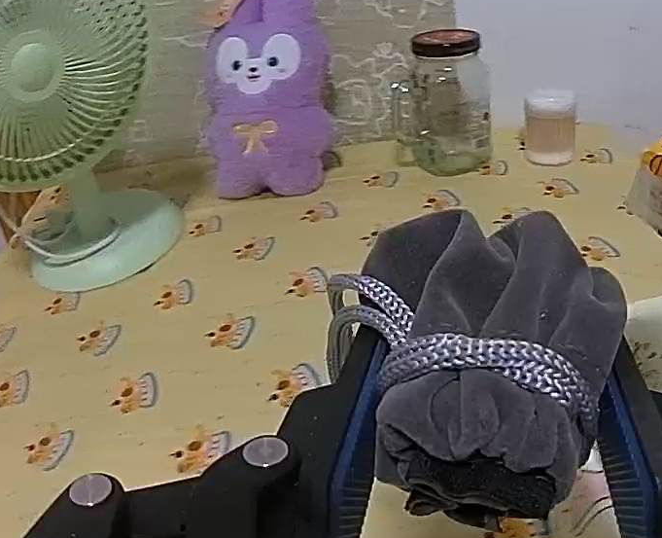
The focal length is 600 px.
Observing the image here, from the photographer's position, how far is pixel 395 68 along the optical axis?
2.201 ft

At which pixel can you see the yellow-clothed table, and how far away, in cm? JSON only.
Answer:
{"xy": [140, 381], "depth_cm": 41.6}

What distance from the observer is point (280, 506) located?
7.7 cm

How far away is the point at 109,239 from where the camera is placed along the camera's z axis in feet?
1.810

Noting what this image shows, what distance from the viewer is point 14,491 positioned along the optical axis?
0.337 metres

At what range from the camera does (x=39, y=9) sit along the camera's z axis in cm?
38.1

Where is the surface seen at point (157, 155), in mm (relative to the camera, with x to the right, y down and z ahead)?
(-223, -134, 727)

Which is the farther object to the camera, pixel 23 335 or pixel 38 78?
pixel 23 335

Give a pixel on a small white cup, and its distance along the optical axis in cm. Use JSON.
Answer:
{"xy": [550, 128], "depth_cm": 57.9}

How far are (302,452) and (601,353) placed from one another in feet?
0.165

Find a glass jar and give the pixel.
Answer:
(451, 104)

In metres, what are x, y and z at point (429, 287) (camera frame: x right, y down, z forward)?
(0.017, 0.003, 0.102)

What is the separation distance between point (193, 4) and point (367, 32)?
0.681 feet

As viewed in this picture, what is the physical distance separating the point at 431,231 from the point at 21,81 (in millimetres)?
392

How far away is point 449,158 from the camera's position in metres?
0.604

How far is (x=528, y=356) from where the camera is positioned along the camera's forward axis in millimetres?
88

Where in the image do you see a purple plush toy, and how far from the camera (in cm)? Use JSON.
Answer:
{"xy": [266, 99], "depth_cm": 58.3}

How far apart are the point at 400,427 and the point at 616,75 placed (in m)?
0.725

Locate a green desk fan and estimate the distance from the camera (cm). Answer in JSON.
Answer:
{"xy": [33, 89], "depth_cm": 39.4}

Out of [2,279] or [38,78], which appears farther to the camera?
[2,279]

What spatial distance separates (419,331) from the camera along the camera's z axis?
9.8cm

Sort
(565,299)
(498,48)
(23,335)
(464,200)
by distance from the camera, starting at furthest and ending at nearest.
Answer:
1. (498,48)
2. (464,200)
3. (23,335)
4. (565,299)
